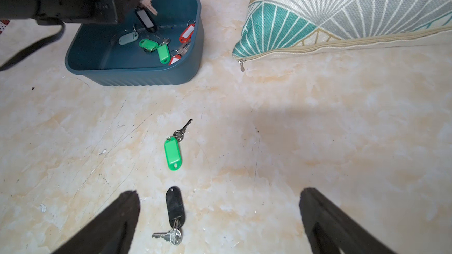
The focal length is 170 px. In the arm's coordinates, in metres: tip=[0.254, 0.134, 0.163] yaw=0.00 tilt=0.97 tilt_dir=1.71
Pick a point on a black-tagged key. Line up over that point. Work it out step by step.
Black-tagged key: pixel (145, 18)
Where the gripper would land: (241, 204)
Gap right in the image ~ -0.156 m
Gap up in the image ~ 0.281 m
Image right, in the arm's axes = (cos(yaw), sin(yaw)) = (cos(0.00), sin(0.00)) = (1.000, 0.000)
Image up, in the arm's axes = (-sin(yaw), cos(yaw)) = (0.000, 1.000)
Move = gap right * image right + gap up * image up = -0.156 * (1.000, 0.000) + 0.281 * (0.000, 1.000) = (-0.156, 0.281) m
New position = tip + move = (0.254, 0.134) + (-0.156, 0.281) = (0.098, 0.415) m
Distance to move = sqrt((-0.156)**2 + 0.281**2) = 0.321 m
Lined up already (within 0.02 m)? 0.321 >= 0.02, so no
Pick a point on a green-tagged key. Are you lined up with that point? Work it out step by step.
Green-tagged key: pixel (173, 153)
Where the gripper would land: (241, 204)
Gap right in the image ~ -0.102 m
Gap up in the image ~ 0.064 m
Image right, in the arm's axes = (cos(yaw), sin(yaw)) = (cos(0.00), sin(0.00)) = (1.000, 0.000)
Image up, in the arm's axes = (-sin(yaw), cos(yaw)) = (0.000, 1.000)
Move = gap right * image right + gap up * image up = -0.102 * (1.000, 0.000) + 0.064 * (0.000, 1.000) = (-0.102, 0.064) m
New position = tip + move = (0.254, 0.134) + (-0.102, 0.064) = (0.152, 0.198) m
Distance to move = sqrt((-0.102)**2 + 0.064**2) = 0.120 m
Lined up (within 0.02 m)? 0.120 >= 0.02, so no
